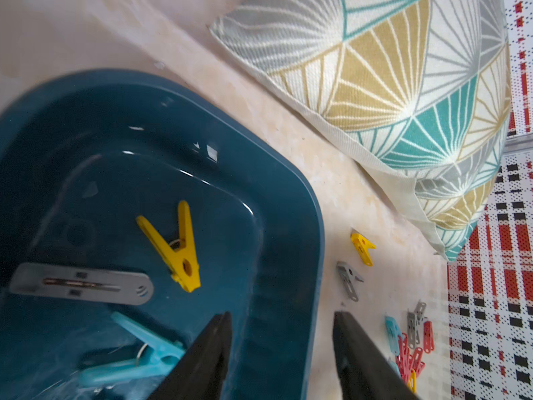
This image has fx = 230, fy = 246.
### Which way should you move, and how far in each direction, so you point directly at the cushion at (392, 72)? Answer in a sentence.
To line the gripper up with the cushion, it should move 74 mm to the right and 90 mm up.

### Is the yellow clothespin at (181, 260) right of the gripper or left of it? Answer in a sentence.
For alignment with the yellow clothespin at (181, 260), the direction of travel is left.

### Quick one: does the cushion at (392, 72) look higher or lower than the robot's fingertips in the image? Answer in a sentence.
In the image, the cushion at (392, 72) appears higher than the robot's fingertips.

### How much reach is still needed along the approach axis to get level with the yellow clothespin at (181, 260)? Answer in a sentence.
The forward offset of the yellow clothespin at (181, 260) from the gripper's fingertips along the gripper's pointing direction is 49 mm.

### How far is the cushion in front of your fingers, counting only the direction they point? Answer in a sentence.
The gripper's remaining advance to be level with the cushion is 105 mm.

